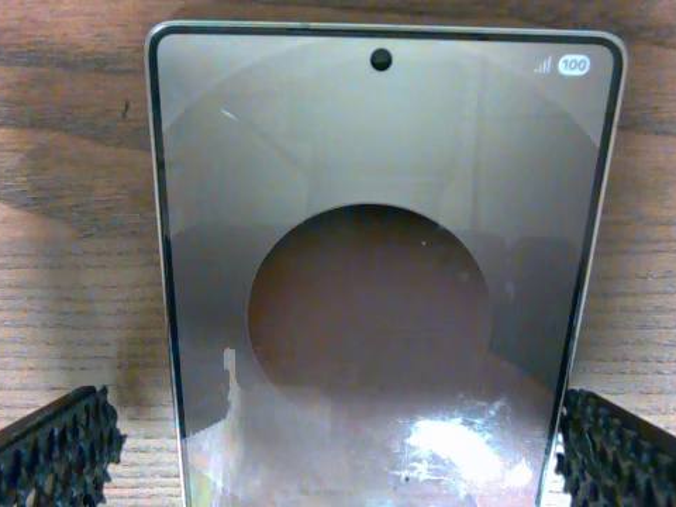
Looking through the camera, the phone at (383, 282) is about 82 mm away.
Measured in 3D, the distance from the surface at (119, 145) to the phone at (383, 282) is 56 mm.
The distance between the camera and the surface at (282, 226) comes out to 80 mm.
